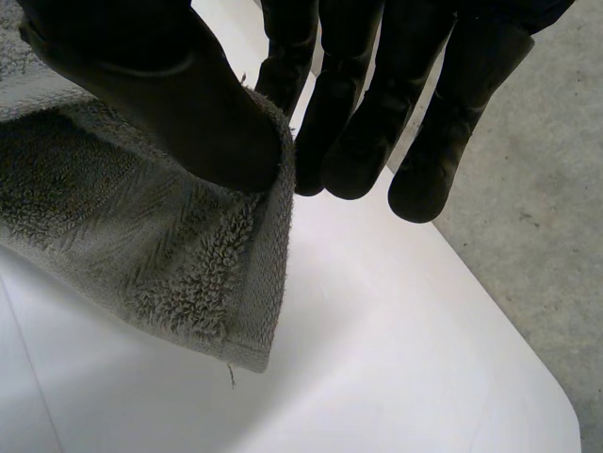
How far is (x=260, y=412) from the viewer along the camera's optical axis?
17.5 centimetres

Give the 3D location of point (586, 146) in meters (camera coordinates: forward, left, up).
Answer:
(0.465, -0.365, 0.097)

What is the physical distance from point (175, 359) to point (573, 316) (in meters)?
0.535

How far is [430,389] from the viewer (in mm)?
280

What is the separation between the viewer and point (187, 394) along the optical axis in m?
0.159

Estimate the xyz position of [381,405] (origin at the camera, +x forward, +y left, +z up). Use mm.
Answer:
(233, -52, -115)

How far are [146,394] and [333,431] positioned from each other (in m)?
0.102

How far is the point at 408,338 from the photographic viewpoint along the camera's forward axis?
305 millimetres

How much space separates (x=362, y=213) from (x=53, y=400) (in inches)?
13.12

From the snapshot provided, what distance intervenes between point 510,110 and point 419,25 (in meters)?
0.490

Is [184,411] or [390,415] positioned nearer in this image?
[184,411]

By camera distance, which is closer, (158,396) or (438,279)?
(158,396)

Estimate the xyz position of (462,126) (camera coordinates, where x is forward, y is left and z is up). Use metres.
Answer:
(0.112, -0.050, 0.029)

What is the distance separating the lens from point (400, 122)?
121mm

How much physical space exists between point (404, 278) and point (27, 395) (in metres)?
0.321

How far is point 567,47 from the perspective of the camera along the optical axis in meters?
0.467

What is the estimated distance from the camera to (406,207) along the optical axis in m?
0.111

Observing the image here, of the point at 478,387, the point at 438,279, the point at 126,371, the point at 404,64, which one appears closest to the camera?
the point at 404,64

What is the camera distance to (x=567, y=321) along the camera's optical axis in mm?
494

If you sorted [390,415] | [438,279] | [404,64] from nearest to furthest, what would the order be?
[404,64] → [390,415] → [438,279]

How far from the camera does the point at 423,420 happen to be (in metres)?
0.252

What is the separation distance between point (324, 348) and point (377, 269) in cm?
13.6

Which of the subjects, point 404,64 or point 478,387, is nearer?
point 404,64
